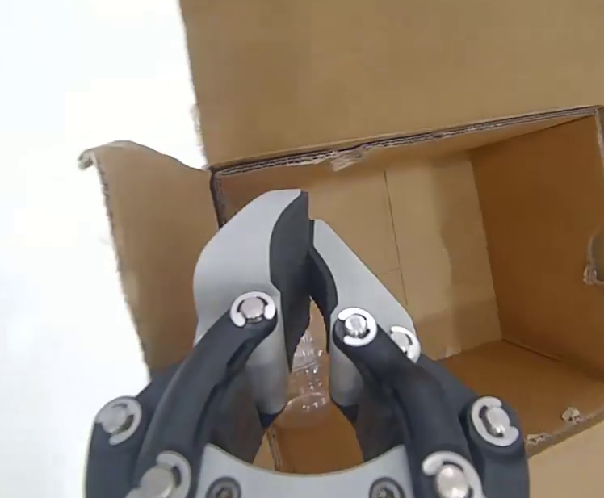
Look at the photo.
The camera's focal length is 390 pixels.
What's the z-distance of the surface at 482,198 from the camera?
The surface at 482,198 has a depth from the camera of 41.0 centimeters.
Which of the surface at 27,445 or the surface at 590,6 is the shorter distance from the camera?
From the camera's viewpoint, the closer of the surface at 27,445 and the surface at 590,6 is the surface at 590,6.
How far away does the surface at 200,46 sit from the point where this was shot?
In this image, the depth of the surface at 200,46 is roughly 13.7 centimeters.
From where this photo was taken, how far away is the surface at 273,62?
The camera sees the surface at 273,62 at a depth of 15.4 centimeters.
